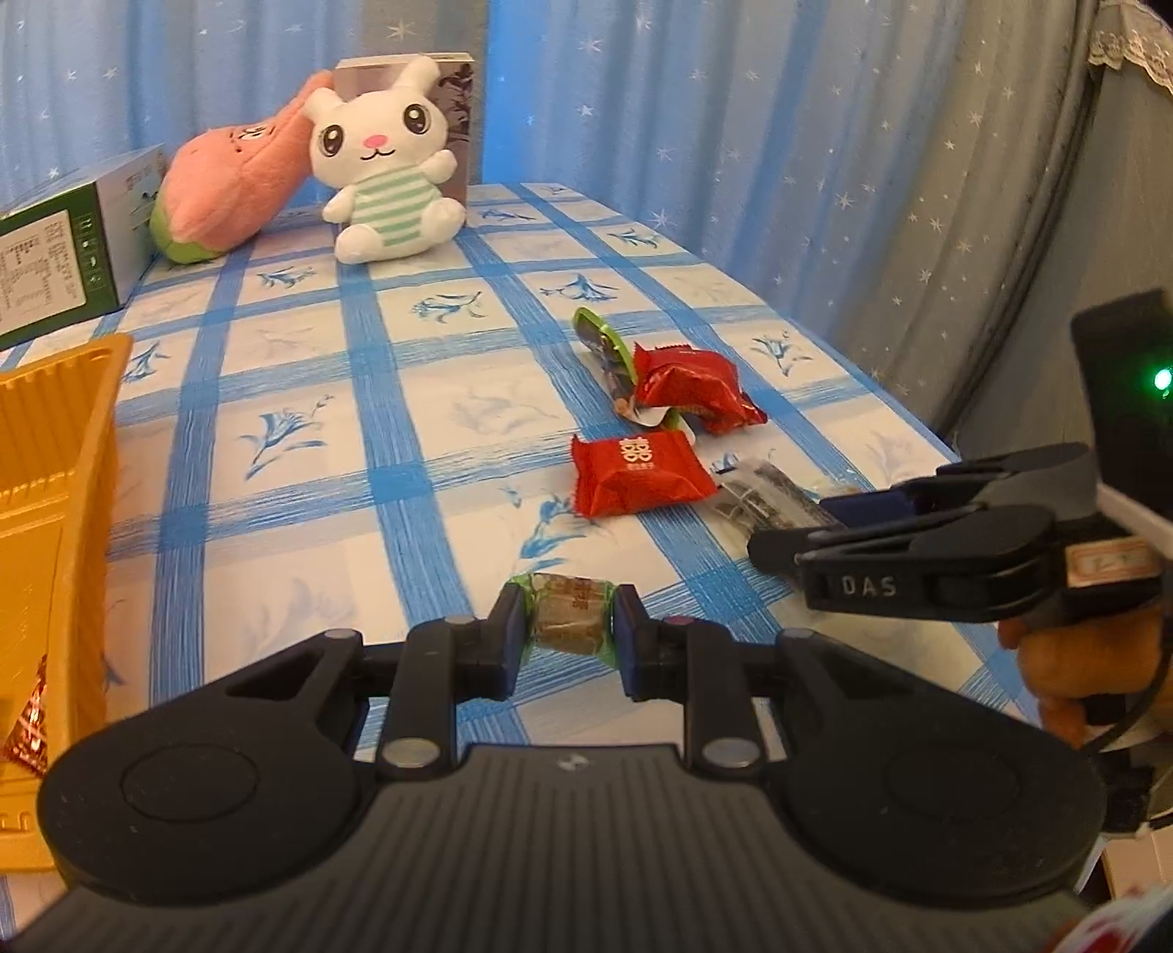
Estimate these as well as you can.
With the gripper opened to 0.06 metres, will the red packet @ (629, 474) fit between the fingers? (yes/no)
Yes.
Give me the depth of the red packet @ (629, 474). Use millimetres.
The depth is 247 millimetres.
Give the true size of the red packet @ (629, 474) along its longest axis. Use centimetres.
6.2 centimetres end to end.
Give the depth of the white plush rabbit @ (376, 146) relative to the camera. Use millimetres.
I'd say 381 millimetres.
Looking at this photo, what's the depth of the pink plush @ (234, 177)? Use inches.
Approximately 15.5 inches.
